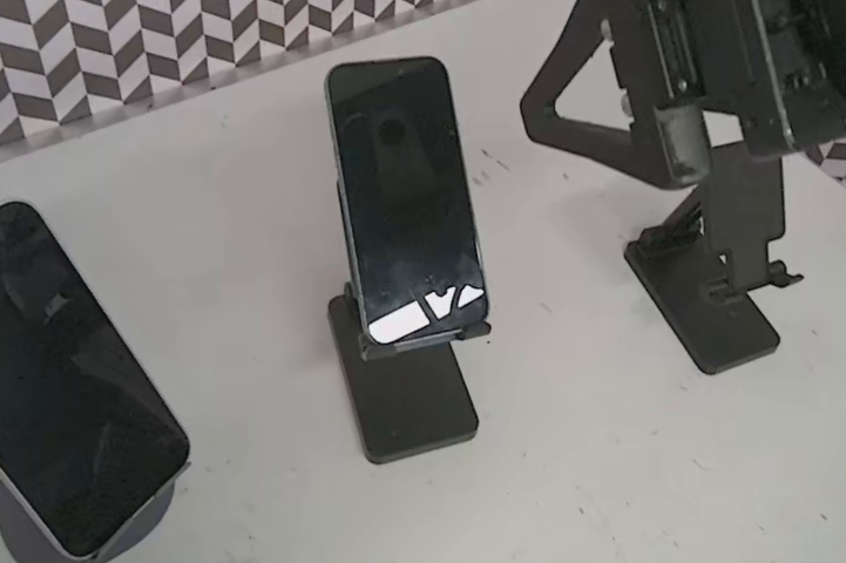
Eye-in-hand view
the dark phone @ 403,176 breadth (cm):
7.2
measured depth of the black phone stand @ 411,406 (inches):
18.7
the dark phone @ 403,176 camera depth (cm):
43.9
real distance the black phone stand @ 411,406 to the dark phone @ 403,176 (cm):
13.4
